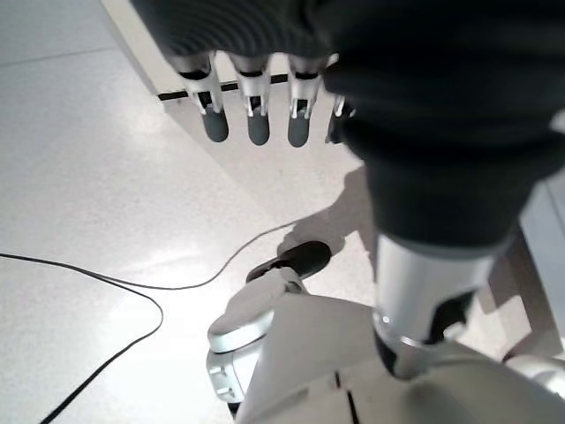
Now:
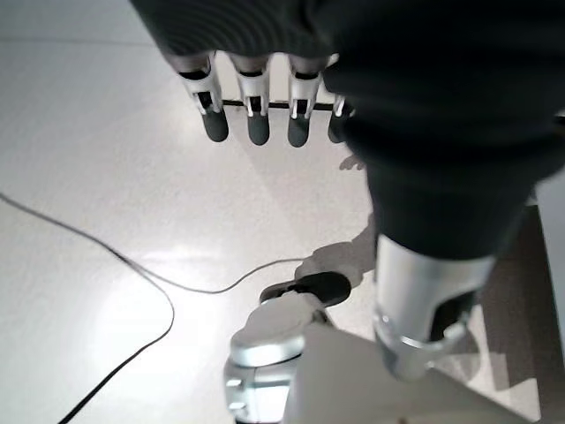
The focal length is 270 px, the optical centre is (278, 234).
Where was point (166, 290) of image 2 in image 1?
[151, 295]
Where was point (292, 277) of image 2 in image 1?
[274, 255]
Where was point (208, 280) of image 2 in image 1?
[191, 276]
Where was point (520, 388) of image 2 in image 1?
[507, 306]
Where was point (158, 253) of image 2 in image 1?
[134, 264]
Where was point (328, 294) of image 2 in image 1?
[311, 264]
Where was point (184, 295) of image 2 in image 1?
[170, 298]
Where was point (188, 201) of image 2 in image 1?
[151, 206]
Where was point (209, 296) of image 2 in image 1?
[195, 289]
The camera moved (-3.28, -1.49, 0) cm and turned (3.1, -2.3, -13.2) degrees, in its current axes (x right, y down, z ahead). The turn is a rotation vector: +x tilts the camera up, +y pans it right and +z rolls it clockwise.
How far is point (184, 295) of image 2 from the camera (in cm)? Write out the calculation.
In image 1: (170, 298)
Lens distortion: small
Corrected for the turn = (170, 298) rotated by (-3.1, 2.3, 13.2) degrees = (168, 287)
Parallax in x = 168 - 184 = -16 px
Pixels from centre = 168 - 278 = -110 px
Depth = (focal length * move right - pixels from centre * move ahead) / parallax = (270 * (-3.28) - (-110) * 0) / (-16) = (-885.6 - 0) / (-16) = -885.6 / (-16) = 55.4 cm
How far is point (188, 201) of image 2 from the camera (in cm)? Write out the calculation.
In image 1: (151, 206)
Lens distortion: small
Corrected for the turn = (151, 206) rotated by (-3.1, 2.3, 13.2) degrees = (173, 195)
Parallax in x = 173 - 188 = -15 px
Pixels from centre = 173 - 278 = -105 px
Depth = (focal length * move right - pixels from centre * move ahead) / parallax = (270 * (-3.28) - (-105) * 0) / (-15) = (-885.6 - 0) / (-15) = -885.6 / (-15) = 59.0 cm
